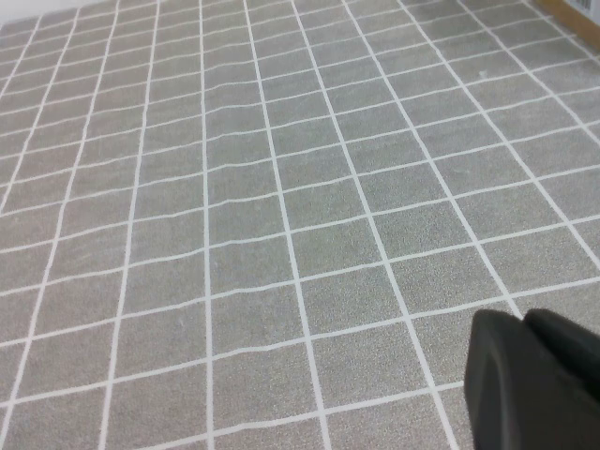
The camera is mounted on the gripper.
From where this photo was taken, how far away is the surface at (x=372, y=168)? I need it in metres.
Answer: 0.356 m
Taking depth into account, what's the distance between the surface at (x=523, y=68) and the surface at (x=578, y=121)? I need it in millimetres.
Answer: 74 mm
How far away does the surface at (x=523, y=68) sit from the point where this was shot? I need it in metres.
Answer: 0.405 m
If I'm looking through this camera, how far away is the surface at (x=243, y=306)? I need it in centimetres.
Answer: 29.7 cm
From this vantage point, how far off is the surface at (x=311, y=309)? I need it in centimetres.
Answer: 28.5 cm
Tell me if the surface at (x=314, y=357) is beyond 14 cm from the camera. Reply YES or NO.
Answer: YES
